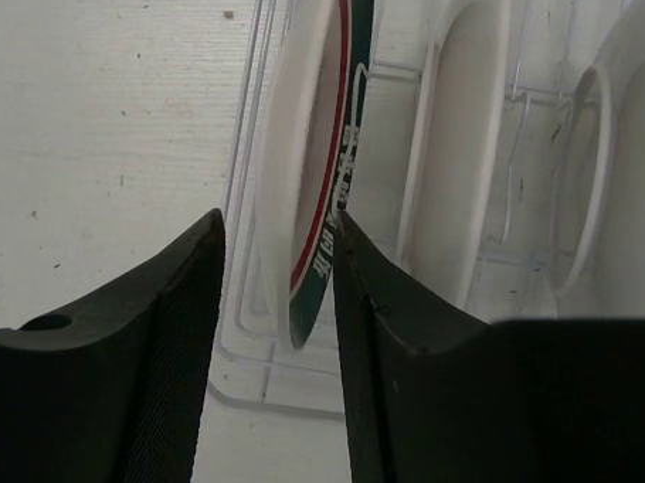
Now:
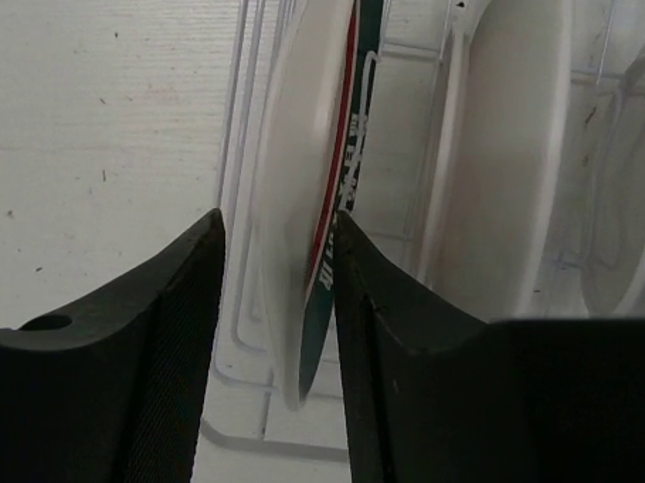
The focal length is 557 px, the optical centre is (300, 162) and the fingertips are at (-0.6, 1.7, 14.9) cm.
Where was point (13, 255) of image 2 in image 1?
[34, 252]
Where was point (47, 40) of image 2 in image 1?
[77, 59]
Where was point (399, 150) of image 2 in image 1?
[387, 162]
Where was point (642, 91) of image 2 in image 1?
[592, 101]
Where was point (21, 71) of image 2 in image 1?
[52, 86]
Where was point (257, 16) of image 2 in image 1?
[264, 41]
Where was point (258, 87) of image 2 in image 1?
[263, 102]
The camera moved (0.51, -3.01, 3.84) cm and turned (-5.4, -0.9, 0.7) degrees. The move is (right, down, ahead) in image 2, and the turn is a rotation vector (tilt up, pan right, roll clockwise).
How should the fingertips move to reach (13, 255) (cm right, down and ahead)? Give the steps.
Same point in image 1: (34, 252)
Lens distortion: small
Without the rotation = (34, 252) rotated by (5.4, 0.9, -0.7) degrees = (48, 201)
Disparity in y = 201 − 255 = -54 px
Pixels from centre = 201 − 162 = 39 px
Depth = (focal length × move down − pixels from centre × move ahead) / disparity = (557 × (-3.01) − 39 × 3.84) / (-54) = (-1676.57 − 149.76) / (-54) = -1826.33 / (-54) = 33.8 cm
Right of the camera ≈ -17.6 cm
Down from the camera ≈ 5.7 cm
From the fingertips = (right, down, depth) − fingertips = (-17.6, 5.7, 33.8) − (-0.6, 1.7, 14.9) = (-17.0, 4.0, 18.9) cm
Between the fingers? no
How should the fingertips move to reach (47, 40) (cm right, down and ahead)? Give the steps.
Same point in image 1: (77, 59)
Lens distortion: small
Without the rotation = (77, 59) rotated by (5.4, 0.9, -0.7) degrees = (81, 7)
Disparity in x = 81 − 47 = 34 px
Pixels from centre = 81 − 300 = -219 px
Depth = (focal length × move right − pixels from centre × move ahead) / disparity = (557 × 0.51 − (-219) × 3.84) / 34 = (284.07 − (-840.96)) / 34 = 1125.03 / 34 = 33.1 cm
Right of the camera ≈ -15.2 cm
Down from the camera ≈ -7.3 cm
From the fingertips = (right, down, depth) − fingertips = (-15.2, -7.3, 33.1) − (-0.6, 1.7, 14.9) = (-14.6, -9.0, 18.2) cm
Between the fingers? no
